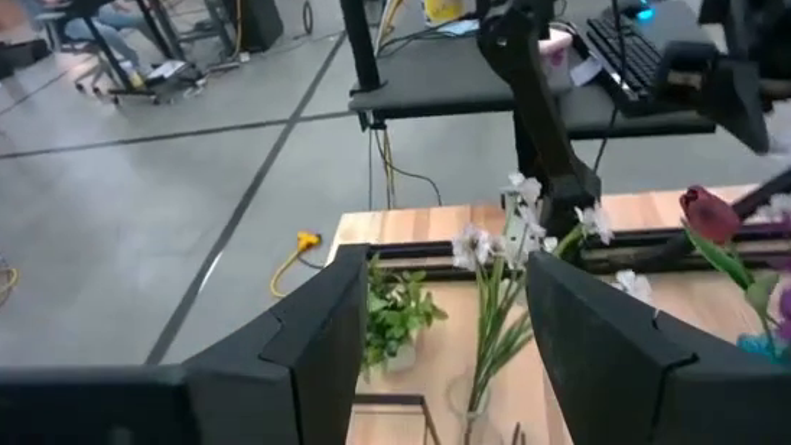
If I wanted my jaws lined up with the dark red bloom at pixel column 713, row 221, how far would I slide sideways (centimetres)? Right 25.9 centimetres.
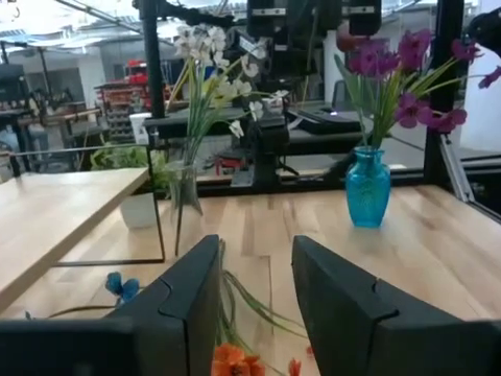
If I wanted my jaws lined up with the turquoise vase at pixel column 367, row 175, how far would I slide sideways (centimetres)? Right 20.2 centimetres.
